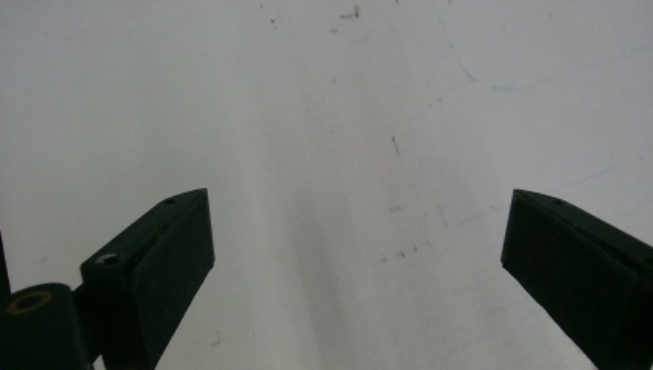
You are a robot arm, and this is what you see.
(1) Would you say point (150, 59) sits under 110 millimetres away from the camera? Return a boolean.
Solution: False
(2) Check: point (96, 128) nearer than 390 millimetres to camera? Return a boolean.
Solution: True
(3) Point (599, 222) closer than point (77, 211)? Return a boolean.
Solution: True
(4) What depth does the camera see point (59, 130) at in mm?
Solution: Roughly 203 millimetres.
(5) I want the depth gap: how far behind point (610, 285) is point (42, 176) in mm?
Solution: Roughly 133 millimetres.
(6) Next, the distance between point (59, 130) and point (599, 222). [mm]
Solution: Roughly 263 millimetres.
